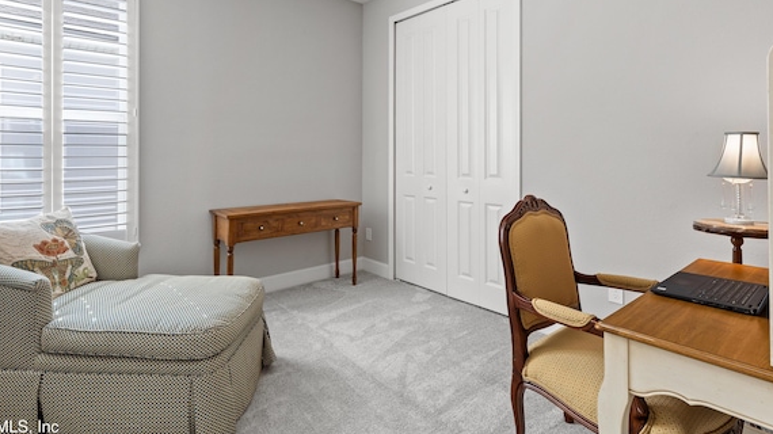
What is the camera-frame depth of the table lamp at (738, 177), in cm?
179.3
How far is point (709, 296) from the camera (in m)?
1.272
